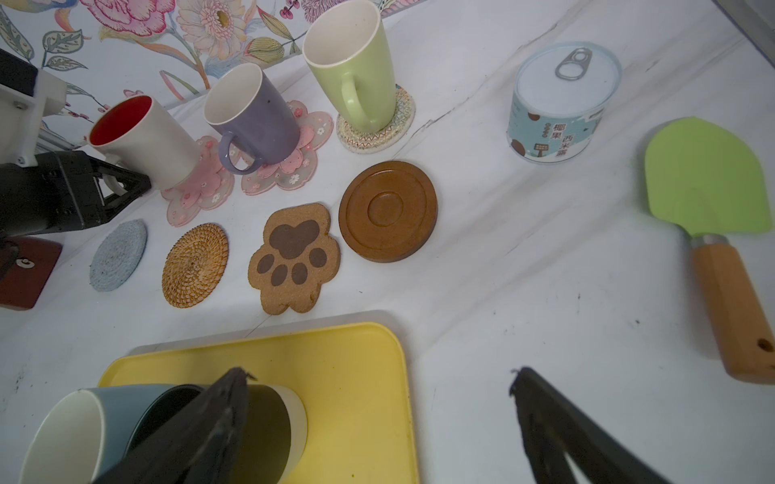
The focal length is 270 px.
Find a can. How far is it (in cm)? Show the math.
Pixel: (566, 84)
Opposite edges: (515, 78), (599, 121)
Span in pixels = sqrt((599 - 515)^2 + (121 - 78)^2) = 94 px
Physical span: about 7.4 cm
Depth = focal length * physical span / span in pixels = 270 * 7.4 / 94 = 21.3 cm
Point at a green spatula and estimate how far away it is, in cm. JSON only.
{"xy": [687, 167], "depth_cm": 21.8}
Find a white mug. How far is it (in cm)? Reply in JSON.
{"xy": [141, 140], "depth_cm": 30.7}
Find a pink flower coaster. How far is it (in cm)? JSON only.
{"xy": [203, 192], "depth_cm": 41.1}
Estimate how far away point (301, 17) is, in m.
0.462
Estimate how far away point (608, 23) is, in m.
0.294
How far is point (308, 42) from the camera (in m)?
0.273
